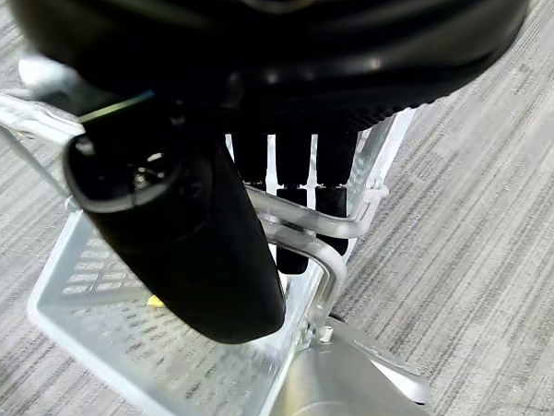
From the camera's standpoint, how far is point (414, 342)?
548 mm

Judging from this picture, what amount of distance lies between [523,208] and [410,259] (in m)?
0.29

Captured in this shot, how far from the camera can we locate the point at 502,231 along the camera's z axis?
0.63m

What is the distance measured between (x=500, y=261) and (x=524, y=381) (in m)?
0.23

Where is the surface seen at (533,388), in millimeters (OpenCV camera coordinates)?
(486, 343, 507)

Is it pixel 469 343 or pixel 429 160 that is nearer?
pixel 469 343

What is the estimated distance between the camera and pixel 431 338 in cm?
55.0

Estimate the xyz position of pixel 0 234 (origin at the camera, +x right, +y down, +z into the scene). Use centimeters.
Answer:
(-71.2, 6.9, 70.1)

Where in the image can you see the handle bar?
[303, 239]

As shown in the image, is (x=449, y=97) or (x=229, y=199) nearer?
(x=229, y=199)

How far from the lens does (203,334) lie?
0.287 ft

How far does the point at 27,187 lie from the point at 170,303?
0.94 meters

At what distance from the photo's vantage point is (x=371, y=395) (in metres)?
0.22

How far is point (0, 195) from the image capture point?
2.452ft

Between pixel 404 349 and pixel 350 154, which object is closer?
pixel 350 154

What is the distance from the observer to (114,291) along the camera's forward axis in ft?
1.02

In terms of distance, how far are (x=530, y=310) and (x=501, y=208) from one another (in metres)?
0.22

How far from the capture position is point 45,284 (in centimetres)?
26.2
